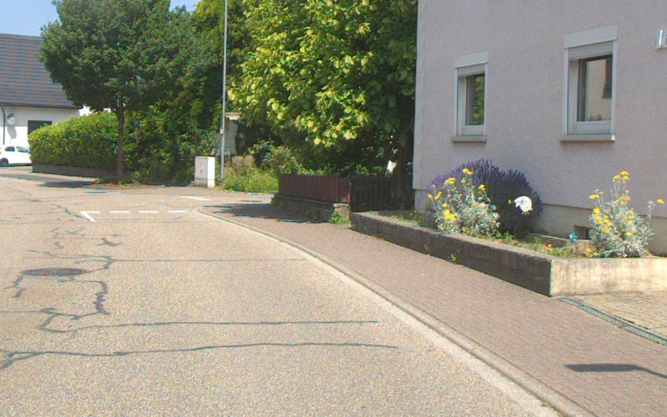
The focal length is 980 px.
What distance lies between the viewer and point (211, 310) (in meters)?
9.86

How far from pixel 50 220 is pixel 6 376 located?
15675mm

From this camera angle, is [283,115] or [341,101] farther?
[283,115]

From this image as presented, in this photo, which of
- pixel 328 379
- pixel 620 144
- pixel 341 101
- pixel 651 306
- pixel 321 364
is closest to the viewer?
pixel 328 379

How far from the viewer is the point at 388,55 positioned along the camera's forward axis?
20520mm

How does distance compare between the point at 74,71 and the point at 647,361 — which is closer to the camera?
the point at 647,361

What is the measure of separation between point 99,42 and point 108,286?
25540 millimetres

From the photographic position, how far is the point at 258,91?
21346mm

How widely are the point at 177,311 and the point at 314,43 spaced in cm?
1179

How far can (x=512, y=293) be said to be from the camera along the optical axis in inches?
435

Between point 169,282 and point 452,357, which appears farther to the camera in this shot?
point 169,282

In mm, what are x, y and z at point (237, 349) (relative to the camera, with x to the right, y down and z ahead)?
(-767, 1074, 7858)

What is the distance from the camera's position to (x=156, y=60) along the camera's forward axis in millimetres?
36397

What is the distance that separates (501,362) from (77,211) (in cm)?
1929

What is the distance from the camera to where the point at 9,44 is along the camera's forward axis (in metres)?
74.8

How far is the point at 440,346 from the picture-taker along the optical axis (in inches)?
326

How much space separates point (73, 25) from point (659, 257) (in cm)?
2832

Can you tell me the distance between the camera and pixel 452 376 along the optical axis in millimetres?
7385

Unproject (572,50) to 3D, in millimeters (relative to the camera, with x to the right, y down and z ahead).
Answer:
(3367, -2136, 14017)

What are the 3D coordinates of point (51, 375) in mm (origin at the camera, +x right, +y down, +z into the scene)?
(-2004, 1136, 6911)

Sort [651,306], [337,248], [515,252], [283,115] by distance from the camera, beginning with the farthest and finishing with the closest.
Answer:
[283,115] → [337,248] → [515,252] → [651,306]

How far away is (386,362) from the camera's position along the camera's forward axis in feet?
24.8

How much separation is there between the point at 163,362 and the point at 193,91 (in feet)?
123
